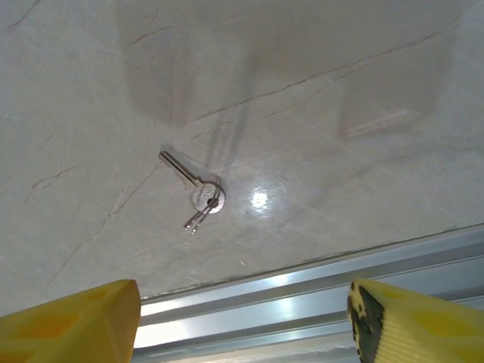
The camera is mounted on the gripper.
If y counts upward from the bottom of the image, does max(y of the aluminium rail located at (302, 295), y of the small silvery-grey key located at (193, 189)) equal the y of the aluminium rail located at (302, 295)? no
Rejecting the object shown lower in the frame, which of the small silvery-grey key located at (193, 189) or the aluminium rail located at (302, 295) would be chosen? the small silvery-grey key
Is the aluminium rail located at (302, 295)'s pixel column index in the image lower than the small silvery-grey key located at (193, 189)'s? no
